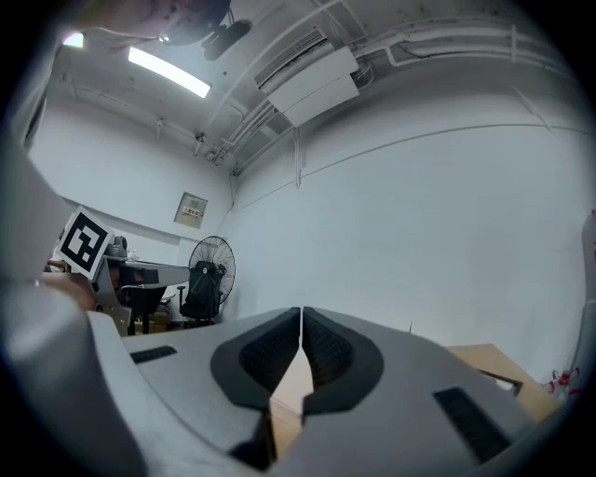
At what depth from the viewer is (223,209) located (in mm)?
2452

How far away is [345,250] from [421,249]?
0.486 meters

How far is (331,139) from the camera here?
138.1 centimetres

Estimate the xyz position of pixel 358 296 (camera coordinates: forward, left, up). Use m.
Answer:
(0.824, -0.368, -0.375)

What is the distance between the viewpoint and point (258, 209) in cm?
186.8

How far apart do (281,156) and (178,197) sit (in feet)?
5.983

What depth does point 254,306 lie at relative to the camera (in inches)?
56.46

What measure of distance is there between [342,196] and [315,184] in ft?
1.127

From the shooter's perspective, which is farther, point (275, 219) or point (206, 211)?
point (206, 211)

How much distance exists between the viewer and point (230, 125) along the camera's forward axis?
1792mm

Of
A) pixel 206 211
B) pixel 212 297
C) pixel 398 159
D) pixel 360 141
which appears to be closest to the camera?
pixel 398 159

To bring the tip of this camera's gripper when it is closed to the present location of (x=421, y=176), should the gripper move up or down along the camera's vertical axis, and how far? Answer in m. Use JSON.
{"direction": "up", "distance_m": 0.461}

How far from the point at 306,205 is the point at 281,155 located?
1120mm

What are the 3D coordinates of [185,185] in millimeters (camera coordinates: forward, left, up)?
(1951, 1974, 900)

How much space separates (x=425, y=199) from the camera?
2.257 feet

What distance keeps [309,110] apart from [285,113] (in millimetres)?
285

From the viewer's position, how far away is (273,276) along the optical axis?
1.357m

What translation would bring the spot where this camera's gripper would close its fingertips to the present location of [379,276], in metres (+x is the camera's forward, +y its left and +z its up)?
(0.669, -0.488, -0.180)

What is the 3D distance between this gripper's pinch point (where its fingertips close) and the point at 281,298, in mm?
1227

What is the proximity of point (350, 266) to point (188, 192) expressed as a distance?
269.2cm

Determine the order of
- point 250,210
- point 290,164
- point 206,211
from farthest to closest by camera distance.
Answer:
point 206,211
point 250,210
point 290,164

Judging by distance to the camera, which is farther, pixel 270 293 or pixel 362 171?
pixel 270 293

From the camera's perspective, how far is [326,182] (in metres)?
1.228

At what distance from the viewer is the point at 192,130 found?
1.692 m

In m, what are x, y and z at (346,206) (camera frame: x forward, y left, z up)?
(1.040, -0.358, 0.244)

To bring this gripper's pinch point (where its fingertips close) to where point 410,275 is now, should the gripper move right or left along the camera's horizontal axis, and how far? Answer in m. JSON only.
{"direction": "right", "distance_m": 0.628}

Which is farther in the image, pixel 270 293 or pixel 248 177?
pixel 248 177
